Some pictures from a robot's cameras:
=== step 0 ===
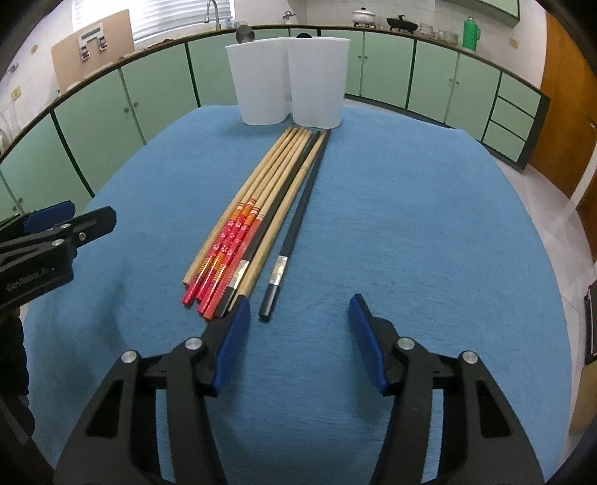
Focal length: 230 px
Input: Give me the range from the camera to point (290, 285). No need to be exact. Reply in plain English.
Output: From the lens, point (290, 285) is about 14 cm away.
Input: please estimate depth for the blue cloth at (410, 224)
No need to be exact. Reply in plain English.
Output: By my estimate, the blue cloth at (410, 224) is 16 cm from the camera.
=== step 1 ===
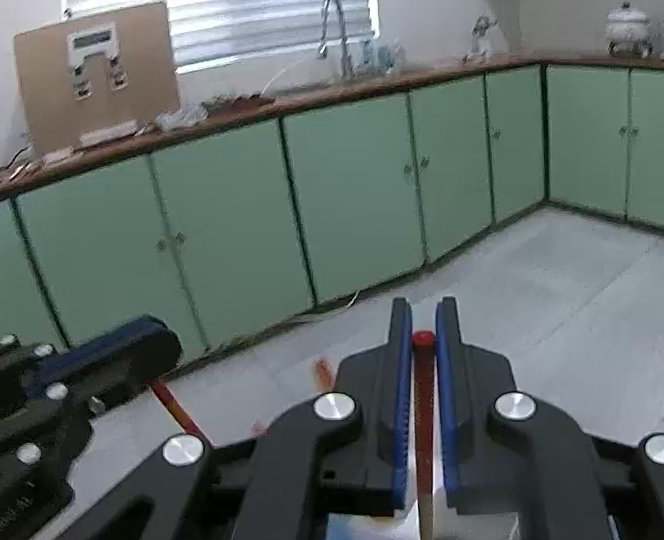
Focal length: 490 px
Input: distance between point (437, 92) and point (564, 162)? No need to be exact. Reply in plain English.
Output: The segment joining point (437, 92) and point (564, 162) has a length of 85 cm.
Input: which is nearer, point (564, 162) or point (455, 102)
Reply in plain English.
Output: For point (564, 162) versus point (455, 102), closer to the camera is point (455, 102).
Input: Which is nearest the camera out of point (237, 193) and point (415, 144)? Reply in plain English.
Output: Depth-wise, of point (237, 193) and point (415, 144), the nearer is point (237, 193).
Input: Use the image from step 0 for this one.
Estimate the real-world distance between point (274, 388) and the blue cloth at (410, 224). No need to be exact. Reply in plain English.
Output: Going straight from point (274, 388) to the blue cloth at (410, 224) covers 15 cm.
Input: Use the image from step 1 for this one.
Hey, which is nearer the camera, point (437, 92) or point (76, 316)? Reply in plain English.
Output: Out of point (437, 92) and point (76, 316), closest to the camera is point (76, 316).
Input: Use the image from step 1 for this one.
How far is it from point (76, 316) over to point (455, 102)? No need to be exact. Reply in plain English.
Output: The distance of point (76, 316) from point (455, 102) is about 157 cm.
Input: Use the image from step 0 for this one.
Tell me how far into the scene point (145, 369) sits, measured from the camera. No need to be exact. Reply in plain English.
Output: The range from the camera to point (145, 369) is 6 cm.
